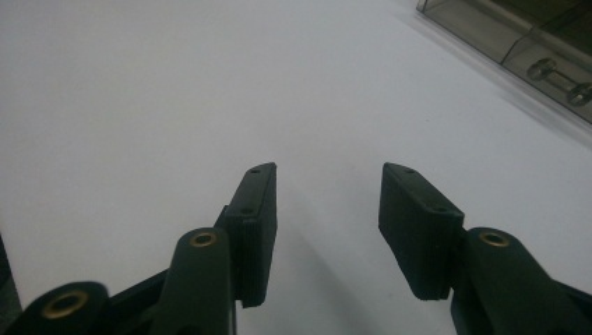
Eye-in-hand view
[INFO] the box seen at x=531, y=42 camera range: 18.0 cm
[INFO] pixel x=412, y=127 camera range: 17.9 cm
[INFO] pixel x=67, y=271 camera range: 13.5 cm
[INFO] pixel x=73, y=190 camera range: 15.6 cm
[INFO] pixel x=253, y=197 camera range: 7.8 cm
